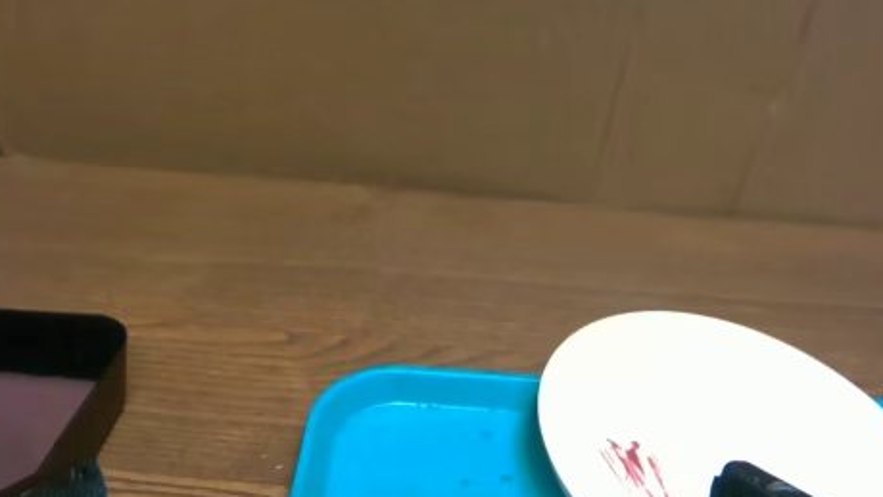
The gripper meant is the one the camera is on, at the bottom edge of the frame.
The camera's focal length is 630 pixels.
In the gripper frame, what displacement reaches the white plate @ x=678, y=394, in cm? Right: 15.3 centimetres, then down: 14.6 centimetres, then forward: 21.3 centimetres.
